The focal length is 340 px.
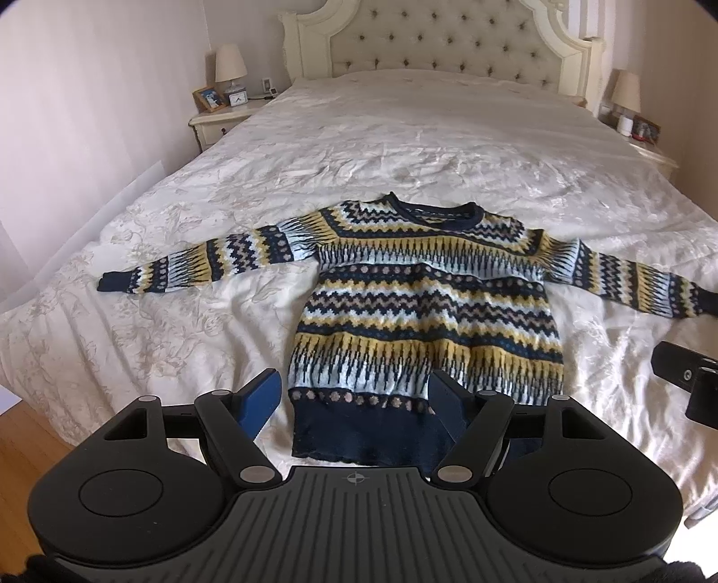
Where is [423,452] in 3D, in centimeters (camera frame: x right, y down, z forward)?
(7.8, 17.4, 34.8)

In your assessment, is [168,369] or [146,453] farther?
[168,369]

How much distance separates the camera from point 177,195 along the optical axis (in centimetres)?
72.2

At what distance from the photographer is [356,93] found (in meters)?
1.258

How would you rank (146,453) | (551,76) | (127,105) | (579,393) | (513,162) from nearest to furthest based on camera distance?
(146,453)
(579,393)
(513,162)
(127,105)
(551,76)

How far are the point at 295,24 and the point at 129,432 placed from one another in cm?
202.7

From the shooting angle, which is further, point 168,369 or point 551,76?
point 551,76

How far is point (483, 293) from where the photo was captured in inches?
18.32

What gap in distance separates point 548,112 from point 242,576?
5.263 ft

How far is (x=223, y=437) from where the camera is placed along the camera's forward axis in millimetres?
73

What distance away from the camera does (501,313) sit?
0.432 m

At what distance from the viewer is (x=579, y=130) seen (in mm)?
1007

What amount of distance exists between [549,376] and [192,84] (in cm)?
212.1

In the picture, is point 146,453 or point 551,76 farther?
point 551,76

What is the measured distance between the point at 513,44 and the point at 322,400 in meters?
1.942

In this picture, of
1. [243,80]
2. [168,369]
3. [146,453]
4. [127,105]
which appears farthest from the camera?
[243,80]

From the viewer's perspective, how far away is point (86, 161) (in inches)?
38.88

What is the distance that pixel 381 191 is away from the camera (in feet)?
2.323

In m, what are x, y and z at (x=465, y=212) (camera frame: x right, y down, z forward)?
(0.222, -0.176, 0.637)

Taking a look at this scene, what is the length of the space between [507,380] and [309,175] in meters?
0.638

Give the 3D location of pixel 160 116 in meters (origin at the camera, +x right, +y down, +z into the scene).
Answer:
(-1.019, -0.961, 1.346)

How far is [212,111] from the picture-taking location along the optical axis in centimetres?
157.6

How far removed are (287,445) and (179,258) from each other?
402mm
